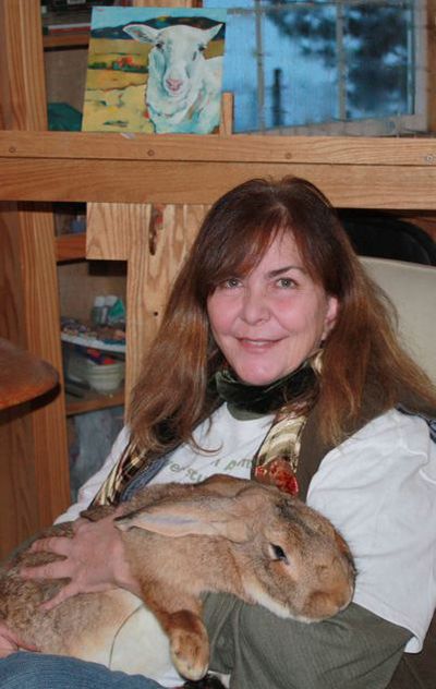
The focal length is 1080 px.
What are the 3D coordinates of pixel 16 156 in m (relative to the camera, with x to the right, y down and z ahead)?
(-0.53, -0.50, 2.87)

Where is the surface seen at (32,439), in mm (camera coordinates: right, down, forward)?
(-655, 336, 3805)

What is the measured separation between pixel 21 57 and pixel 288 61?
1.03m

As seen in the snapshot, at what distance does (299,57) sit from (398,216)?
0.78m

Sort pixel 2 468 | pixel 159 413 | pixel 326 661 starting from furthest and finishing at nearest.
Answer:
pixel 2 468, pixel 159 413, pixel 326 661

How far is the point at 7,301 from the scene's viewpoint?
3705mm

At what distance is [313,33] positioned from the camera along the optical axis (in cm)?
280

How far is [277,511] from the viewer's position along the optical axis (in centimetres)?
195

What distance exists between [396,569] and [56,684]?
0.63 m

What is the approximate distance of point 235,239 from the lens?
2.29 m

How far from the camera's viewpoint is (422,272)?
2613mm

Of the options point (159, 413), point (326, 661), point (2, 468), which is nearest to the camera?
point (326, 661)

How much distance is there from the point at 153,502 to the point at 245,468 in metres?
0.23

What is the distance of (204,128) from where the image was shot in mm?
2824

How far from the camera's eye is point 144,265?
295 cm

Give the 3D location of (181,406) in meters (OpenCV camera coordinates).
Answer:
(-0.08, 0.14, 2.48)

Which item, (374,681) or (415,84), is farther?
(415,84)

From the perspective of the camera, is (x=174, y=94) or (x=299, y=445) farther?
(x=174, y=94)

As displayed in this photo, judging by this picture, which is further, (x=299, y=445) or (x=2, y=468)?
(x=2, y=468)

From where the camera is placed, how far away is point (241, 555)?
6.52ft

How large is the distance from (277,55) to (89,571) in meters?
1.45

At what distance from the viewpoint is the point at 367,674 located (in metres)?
1.94

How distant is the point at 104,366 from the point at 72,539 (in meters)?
1.77
